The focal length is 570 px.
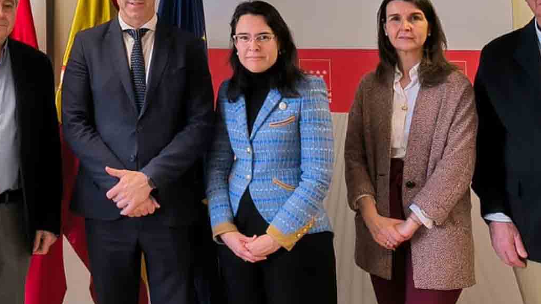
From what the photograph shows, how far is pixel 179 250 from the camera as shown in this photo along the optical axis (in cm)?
185

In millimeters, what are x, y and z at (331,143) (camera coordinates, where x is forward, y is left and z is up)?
(1903, -195, 30)

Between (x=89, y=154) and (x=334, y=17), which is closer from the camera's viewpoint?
(x=89, y=154)

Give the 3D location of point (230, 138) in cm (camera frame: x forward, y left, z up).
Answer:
(191, 14, 5)

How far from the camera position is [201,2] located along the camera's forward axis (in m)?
2.58

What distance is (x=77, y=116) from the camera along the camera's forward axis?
6.13 feet

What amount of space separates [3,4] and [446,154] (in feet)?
5.21

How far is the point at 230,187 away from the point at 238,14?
0.58 meters

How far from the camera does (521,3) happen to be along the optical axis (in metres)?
2.76

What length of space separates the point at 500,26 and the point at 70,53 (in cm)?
195

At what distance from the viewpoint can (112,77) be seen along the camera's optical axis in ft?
6.11

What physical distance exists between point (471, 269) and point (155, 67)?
1.22 metres

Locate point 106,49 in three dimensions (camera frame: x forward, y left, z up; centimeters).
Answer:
(190, 57, 36)

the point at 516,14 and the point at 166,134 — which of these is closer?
the point at 166,134

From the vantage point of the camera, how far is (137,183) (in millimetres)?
1746

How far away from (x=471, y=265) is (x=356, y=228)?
479 mm

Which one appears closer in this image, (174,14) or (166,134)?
(166,134)

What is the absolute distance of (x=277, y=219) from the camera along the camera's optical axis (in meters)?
1.80

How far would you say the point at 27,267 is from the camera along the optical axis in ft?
6.53

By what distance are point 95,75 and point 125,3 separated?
269 millimetres

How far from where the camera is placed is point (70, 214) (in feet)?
7.77
